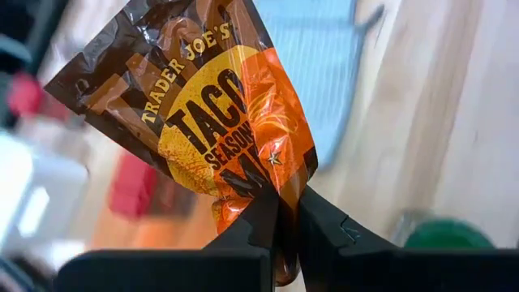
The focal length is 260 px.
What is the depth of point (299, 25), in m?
0.315
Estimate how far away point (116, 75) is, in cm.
11.0
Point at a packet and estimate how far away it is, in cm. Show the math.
Position in the image: (175, 82)
Opposite edges: (159, 168), (268, 36)
Apparent span = √((268 − 159)² + (168 − 36)²) = 171 px
Actual span ≈ 7.1 cm
Distance from the camera = focal length × actual span ÷ apparent span = 260 × 7.1 ÷ 171 = 10.8 cm
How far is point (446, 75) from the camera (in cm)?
25.1
